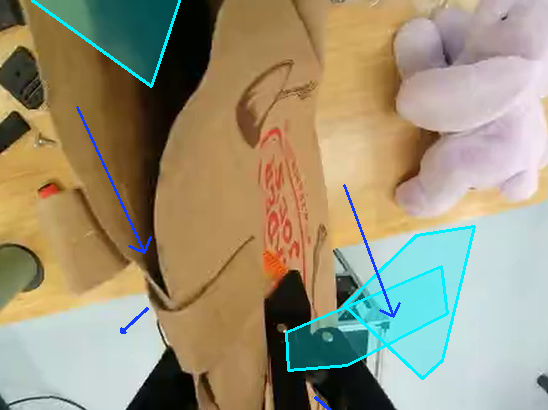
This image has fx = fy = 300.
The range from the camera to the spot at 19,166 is 437 mm.
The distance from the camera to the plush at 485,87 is 318 mm.
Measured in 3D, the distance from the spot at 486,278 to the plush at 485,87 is 1466 mm.
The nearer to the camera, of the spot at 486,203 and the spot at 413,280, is the spot at 486,203.
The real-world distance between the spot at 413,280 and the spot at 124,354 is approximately 1428 mm.
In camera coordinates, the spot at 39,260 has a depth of 483 mm.
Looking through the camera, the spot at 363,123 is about 475 mm away.
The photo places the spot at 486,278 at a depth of 1452 mm.
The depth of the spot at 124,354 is 1390 mm.
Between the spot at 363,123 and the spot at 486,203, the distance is 275 mm.
